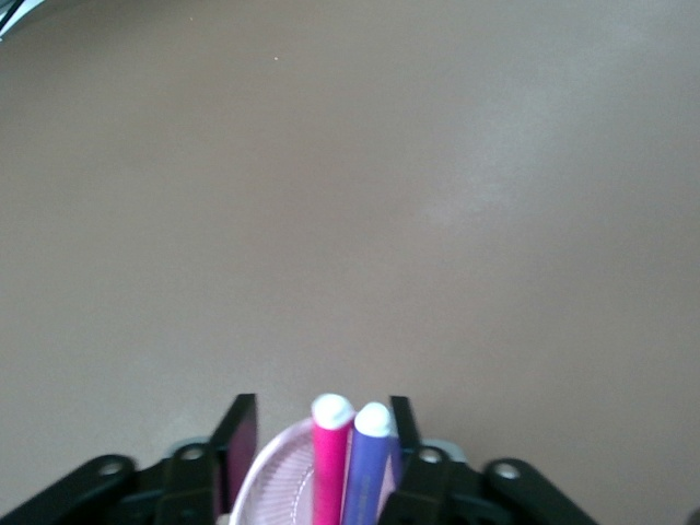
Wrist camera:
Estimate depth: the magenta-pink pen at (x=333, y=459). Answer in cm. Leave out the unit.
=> 15.7
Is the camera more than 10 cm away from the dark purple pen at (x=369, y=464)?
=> yep
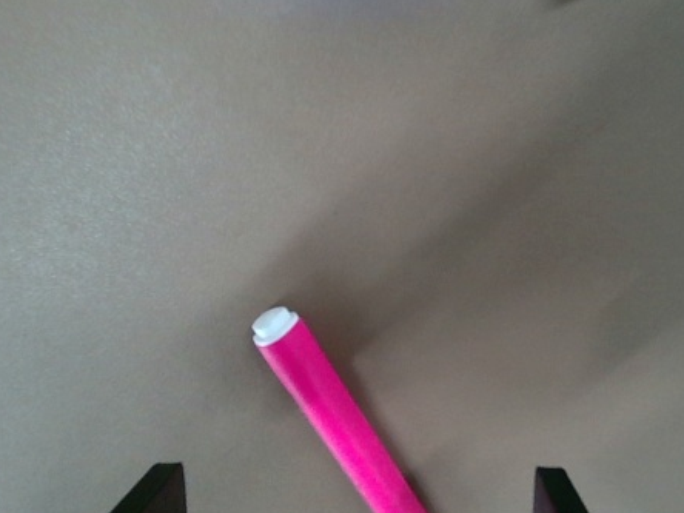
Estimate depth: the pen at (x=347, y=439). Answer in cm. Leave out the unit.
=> 19.1
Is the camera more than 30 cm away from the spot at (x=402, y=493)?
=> nope
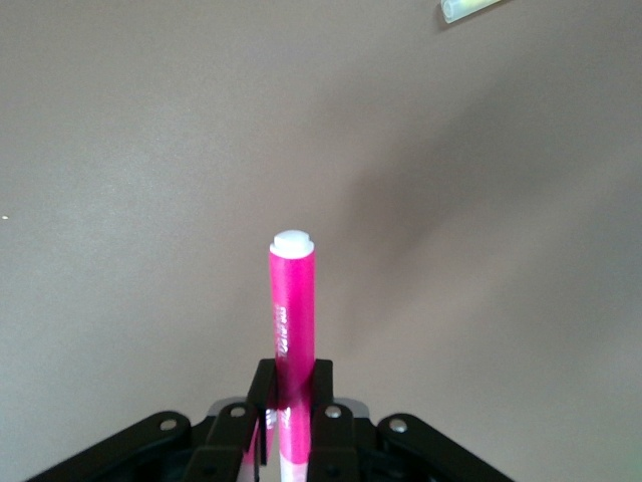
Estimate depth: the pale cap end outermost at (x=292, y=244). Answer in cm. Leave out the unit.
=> 12.2
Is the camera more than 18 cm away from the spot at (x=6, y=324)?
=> yep
